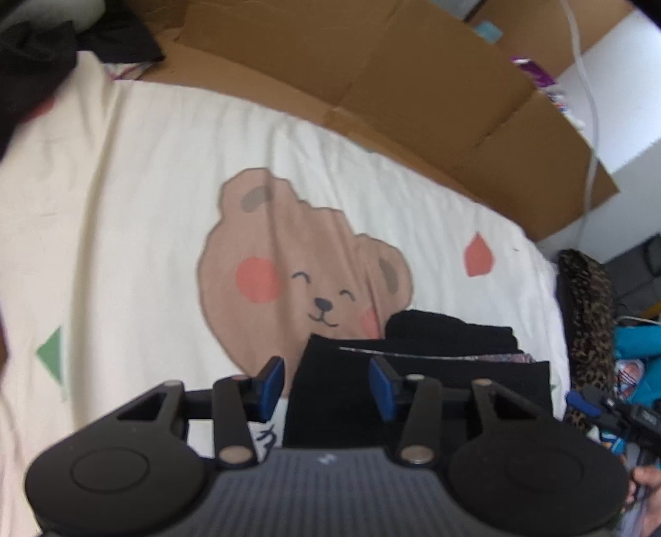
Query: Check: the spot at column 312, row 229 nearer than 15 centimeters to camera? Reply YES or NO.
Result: NO
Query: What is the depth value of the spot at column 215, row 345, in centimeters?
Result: Approx. 18.2 centimeters
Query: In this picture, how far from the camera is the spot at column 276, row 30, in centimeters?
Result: Approx. 31.3 centimeters
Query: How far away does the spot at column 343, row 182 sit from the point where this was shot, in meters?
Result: Approx. 0.295 meters
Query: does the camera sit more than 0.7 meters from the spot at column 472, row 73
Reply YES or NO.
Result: NO
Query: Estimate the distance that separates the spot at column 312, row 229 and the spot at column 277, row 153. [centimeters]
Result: Approx. 8.6 centimeters
